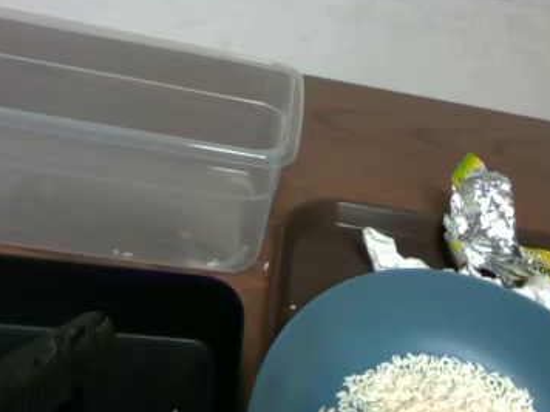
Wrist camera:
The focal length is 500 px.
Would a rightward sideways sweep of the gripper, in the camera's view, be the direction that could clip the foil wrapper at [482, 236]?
yes
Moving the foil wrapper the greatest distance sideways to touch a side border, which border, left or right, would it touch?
left
